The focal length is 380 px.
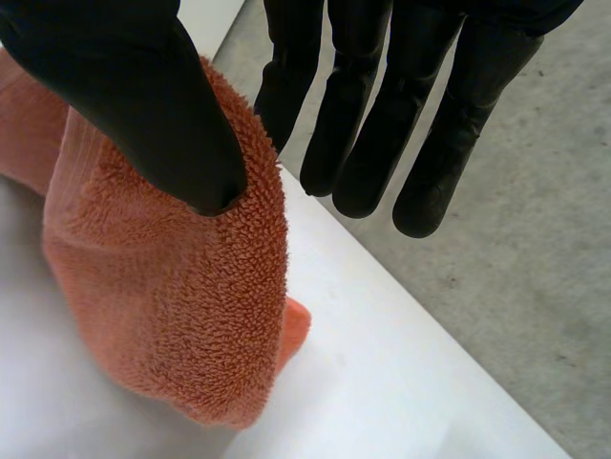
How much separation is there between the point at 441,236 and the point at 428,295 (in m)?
0.115

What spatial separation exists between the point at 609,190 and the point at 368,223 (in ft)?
1.285

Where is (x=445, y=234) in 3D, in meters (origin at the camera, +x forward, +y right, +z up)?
(0.692, 0.264, -0.015)

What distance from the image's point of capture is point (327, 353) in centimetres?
41.3

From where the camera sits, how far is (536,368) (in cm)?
62.2

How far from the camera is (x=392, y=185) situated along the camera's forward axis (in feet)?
2.434

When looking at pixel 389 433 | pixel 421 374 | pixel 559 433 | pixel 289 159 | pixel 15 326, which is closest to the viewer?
pixel 15 326

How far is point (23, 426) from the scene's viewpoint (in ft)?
0.655

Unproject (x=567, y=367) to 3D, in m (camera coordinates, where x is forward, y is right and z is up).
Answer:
(0.600, 0.427, -0.227)

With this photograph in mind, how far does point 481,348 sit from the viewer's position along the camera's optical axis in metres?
0.664

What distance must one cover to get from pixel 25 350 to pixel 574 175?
716 millimetres

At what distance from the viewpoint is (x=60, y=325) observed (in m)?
0.254

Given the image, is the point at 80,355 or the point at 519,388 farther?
the point at 519,388

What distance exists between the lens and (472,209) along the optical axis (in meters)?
0.667

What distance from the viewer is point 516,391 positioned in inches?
25.13

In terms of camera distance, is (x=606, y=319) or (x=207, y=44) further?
(x=207, y=44)

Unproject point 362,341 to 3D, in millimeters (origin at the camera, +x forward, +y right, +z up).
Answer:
(473, 76, -145)

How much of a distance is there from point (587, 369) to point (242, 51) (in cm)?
95.1

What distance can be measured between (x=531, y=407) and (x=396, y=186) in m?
0.446

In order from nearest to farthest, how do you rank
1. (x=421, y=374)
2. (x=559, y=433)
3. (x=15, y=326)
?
(x=15, y=326), (x=421, y=374), (x=559, y=433)

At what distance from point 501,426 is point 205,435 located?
470 mm

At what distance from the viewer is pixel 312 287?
50.4cm
